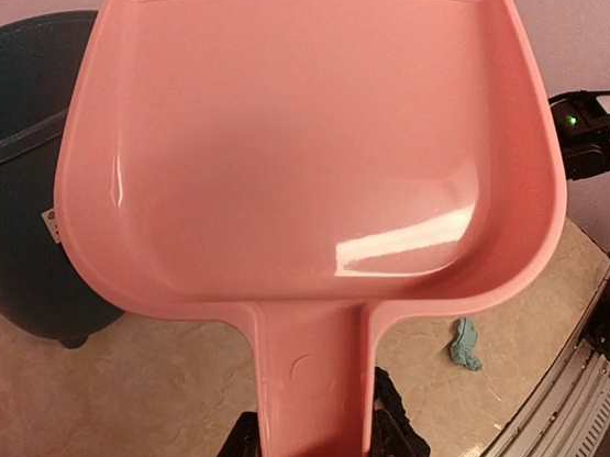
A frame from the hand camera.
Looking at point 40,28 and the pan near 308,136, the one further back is point 40,28.
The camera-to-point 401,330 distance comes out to 43.5 centimetres.
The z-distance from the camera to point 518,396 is 39.0 centimetres.
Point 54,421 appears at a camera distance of 29.8 centimetres.
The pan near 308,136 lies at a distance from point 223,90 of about 3.1 centimetres.
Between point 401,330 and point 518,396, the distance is 17.2 centimetres.
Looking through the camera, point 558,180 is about 8.7 centimetres away.
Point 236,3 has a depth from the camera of 11.8 centimetres.
